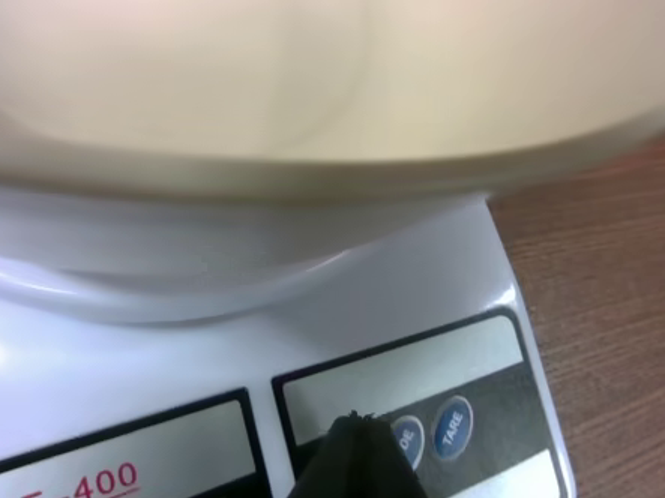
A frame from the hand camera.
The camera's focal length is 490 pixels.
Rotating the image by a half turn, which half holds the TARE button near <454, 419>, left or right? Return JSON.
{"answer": "left"}
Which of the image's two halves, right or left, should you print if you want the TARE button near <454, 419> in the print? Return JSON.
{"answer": "right"}
